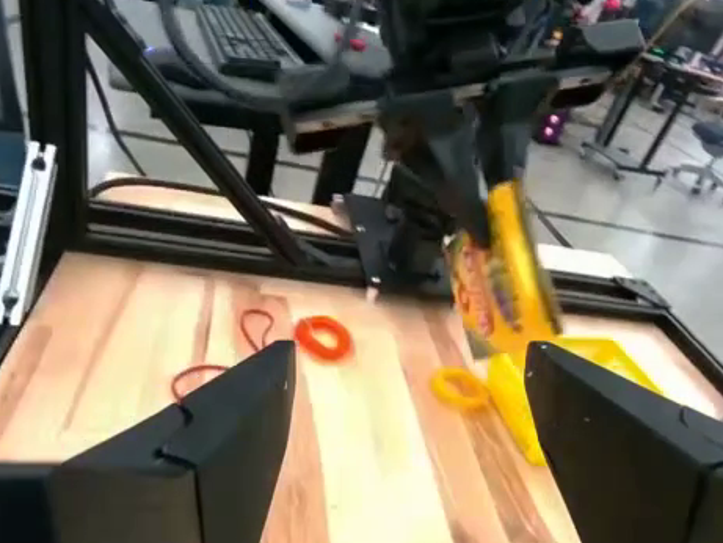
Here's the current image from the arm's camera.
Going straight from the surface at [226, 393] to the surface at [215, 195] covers 58.6 cm.
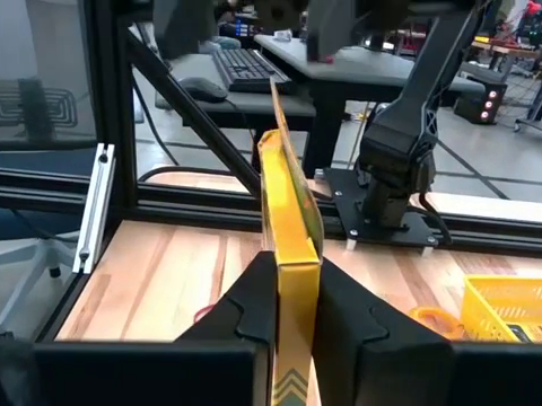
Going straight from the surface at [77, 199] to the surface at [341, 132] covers 65.9 cm.
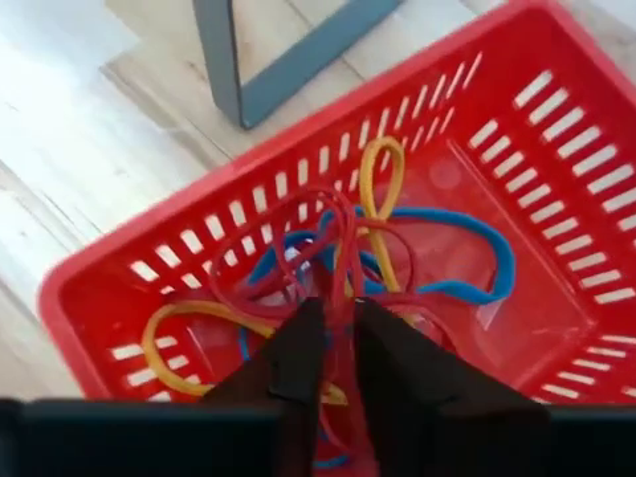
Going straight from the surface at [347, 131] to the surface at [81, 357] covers 8.2 cm.
